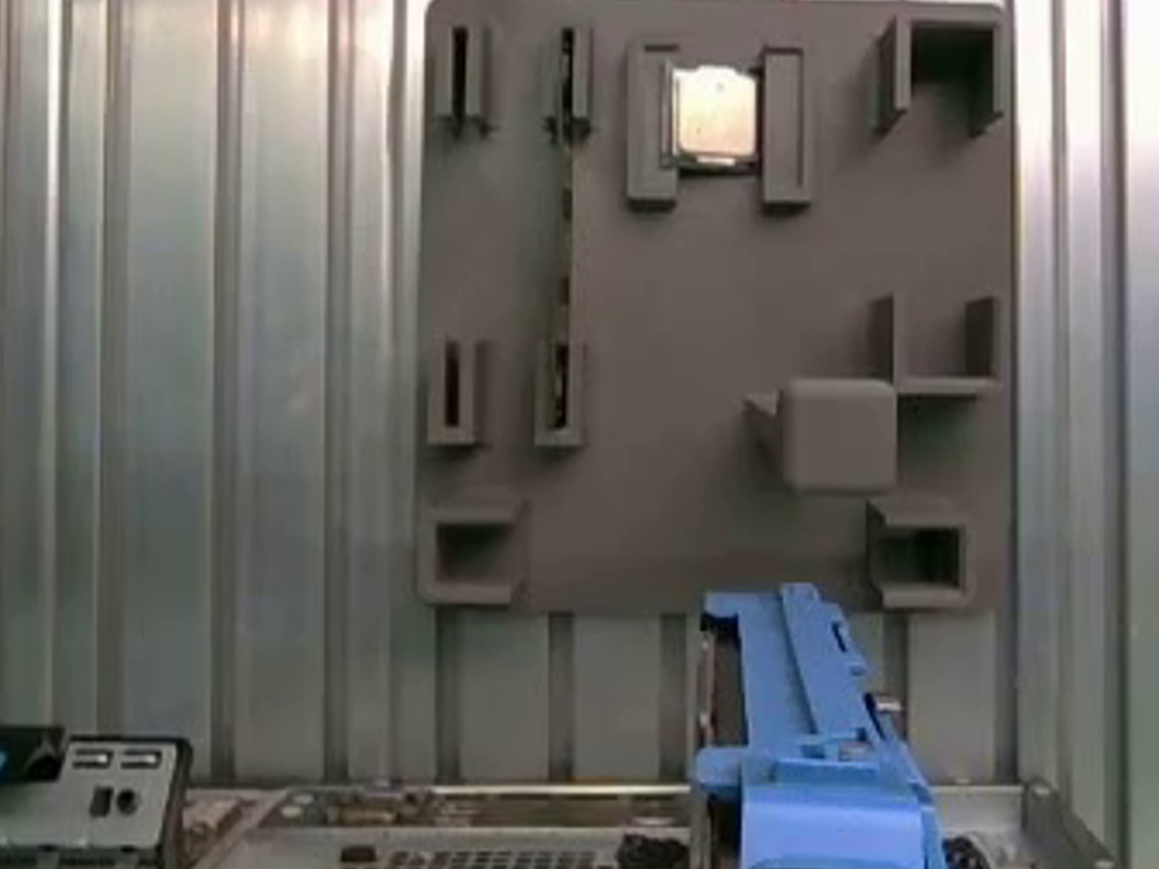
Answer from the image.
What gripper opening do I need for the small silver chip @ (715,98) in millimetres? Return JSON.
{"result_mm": 30}

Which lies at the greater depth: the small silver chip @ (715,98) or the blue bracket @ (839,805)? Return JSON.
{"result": "small silver chip"}

